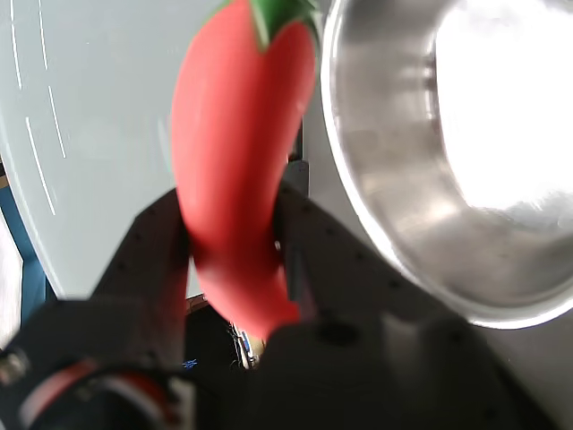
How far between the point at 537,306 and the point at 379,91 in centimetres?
18.4

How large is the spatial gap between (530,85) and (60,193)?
18.30 inches

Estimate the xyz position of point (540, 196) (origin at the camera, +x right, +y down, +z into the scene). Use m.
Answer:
(0.178, -0.014, 0.210)

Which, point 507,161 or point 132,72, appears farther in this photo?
point 132,72

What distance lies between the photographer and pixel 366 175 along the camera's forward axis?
0.264 meters

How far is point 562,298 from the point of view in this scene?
12.5 centimetres

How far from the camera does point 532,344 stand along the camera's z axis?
240 mm

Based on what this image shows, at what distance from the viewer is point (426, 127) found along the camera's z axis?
27.3 cm

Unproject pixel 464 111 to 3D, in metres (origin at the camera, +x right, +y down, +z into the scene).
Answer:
(0.139, -0.079, 0.251)

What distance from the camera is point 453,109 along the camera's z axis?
0.259m

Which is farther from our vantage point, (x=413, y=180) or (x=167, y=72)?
(x=167, y=72)

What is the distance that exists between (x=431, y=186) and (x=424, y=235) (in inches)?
1.71

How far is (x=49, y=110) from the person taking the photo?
1.118ft

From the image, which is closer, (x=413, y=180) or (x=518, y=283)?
(x=518, y=283)

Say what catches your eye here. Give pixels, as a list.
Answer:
- red chilli (240, 170)

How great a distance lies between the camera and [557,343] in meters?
0.215

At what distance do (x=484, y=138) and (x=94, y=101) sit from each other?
1.231ft

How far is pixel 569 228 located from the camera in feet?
0.617
